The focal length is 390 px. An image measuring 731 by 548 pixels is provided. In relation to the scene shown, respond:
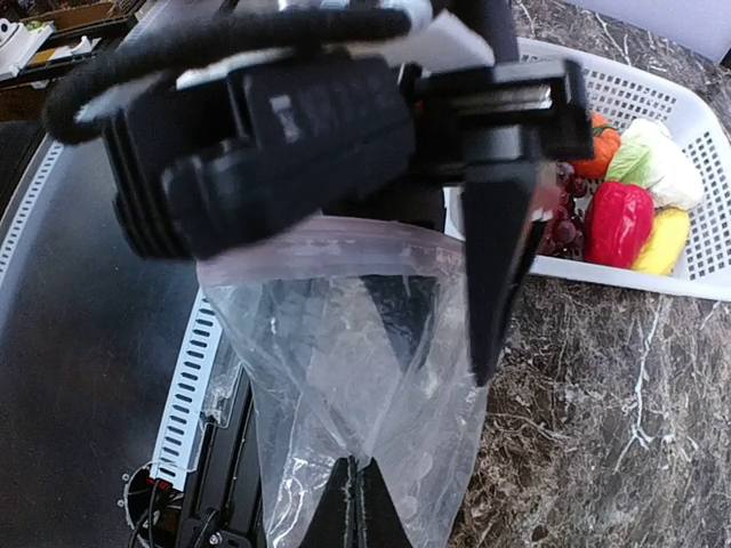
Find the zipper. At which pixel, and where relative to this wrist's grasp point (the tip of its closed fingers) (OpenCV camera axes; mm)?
(308, 244), offset (-8, -57, -26)

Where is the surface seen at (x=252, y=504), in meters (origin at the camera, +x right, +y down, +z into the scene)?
(-0.091, 0.204, 0.300)

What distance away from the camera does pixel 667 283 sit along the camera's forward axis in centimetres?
23.9

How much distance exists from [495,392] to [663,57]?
673 millimetres

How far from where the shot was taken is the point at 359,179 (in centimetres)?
6.3

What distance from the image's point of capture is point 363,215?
0.12 m

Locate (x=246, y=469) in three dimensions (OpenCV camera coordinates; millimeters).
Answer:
(-97, 174, 311)

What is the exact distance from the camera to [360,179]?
6.4 cm

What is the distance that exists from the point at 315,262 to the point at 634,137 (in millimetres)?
412

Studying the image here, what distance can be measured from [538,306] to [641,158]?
0.19 m

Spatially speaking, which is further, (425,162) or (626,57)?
(626,57)

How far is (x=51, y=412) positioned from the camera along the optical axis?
12.93 inches

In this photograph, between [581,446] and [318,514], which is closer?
[318,514]

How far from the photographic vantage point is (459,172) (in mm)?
104

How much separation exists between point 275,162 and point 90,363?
16.50 inches

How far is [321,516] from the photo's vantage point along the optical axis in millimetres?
67

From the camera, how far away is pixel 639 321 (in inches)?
13.09

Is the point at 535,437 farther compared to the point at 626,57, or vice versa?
the point at 626,57
